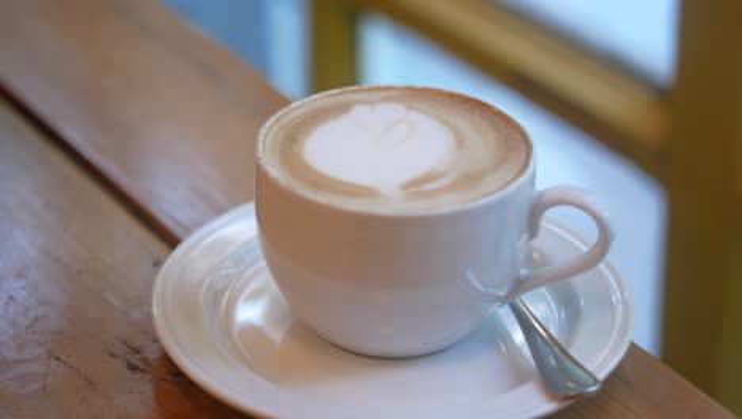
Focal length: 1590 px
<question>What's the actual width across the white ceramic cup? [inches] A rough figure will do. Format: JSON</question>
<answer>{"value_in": 4}</answer>
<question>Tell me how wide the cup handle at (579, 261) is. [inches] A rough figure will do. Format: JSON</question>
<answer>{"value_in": 1}</answer>
